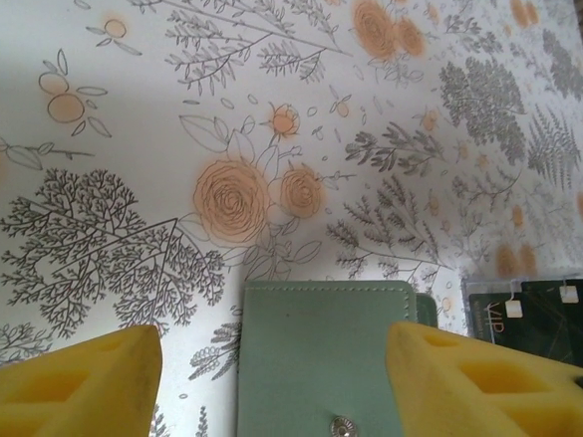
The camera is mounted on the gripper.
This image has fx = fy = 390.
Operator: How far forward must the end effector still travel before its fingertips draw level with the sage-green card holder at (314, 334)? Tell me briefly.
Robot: Around 4.2 centimeters forward.
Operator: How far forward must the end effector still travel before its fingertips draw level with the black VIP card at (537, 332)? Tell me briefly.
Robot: Around 12.1 centimeters forward.
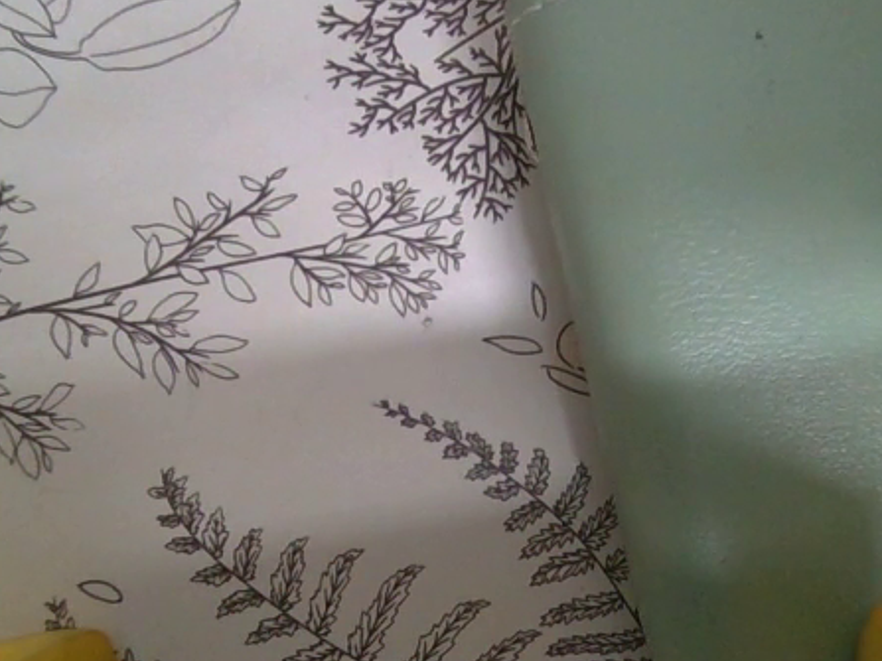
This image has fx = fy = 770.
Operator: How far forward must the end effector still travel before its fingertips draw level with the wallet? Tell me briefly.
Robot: Around 2.2 centimeters forward.
